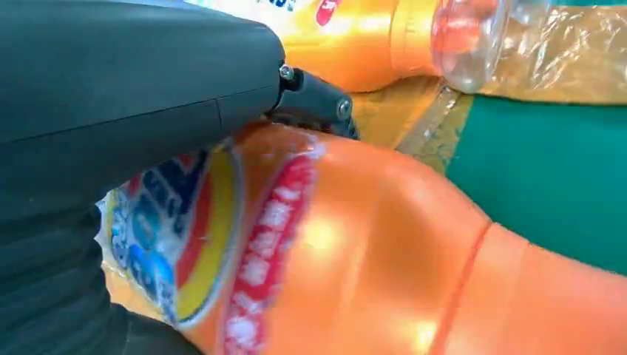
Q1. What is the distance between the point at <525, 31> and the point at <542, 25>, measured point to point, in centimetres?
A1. Around 0.9 centimetres, point to point.

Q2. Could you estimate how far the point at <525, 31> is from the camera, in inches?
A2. That's 6.8 inches.

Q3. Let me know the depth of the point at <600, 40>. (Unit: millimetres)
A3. Maybe 155 millimetres.

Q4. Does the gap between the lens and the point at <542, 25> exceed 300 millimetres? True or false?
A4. false

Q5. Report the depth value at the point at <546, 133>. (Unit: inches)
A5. Roughly 5.6 inches from the viewpoint.

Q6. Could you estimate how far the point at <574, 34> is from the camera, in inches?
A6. The point at <574, 34> sits about 6.4 inches away.

